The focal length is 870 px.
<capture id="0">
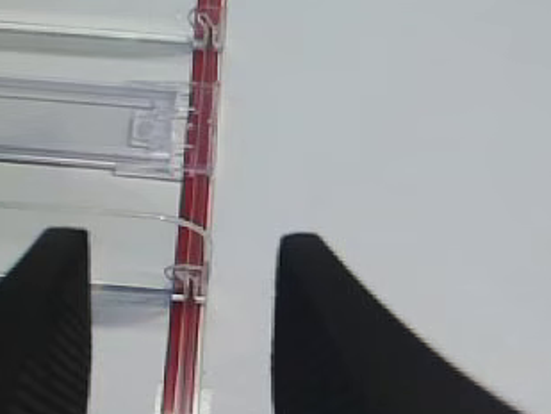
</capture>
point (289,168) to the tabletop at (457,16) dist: 0.104 m
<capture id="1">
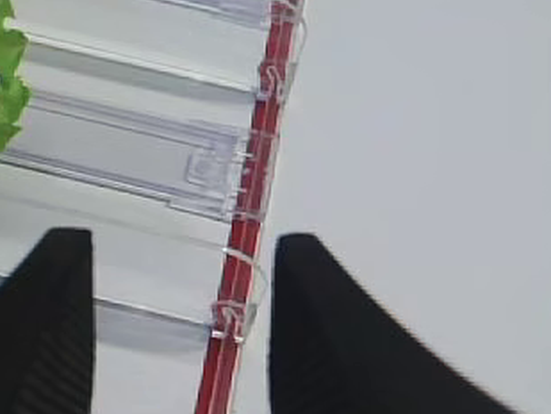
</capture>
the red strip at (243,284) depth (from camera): 0.316 m
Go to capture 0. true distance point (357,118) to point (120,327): 0.119 m
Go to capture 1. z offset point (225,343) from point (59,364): 0.207 m
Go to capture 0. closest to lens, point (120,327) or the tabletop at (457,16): point (120,327)
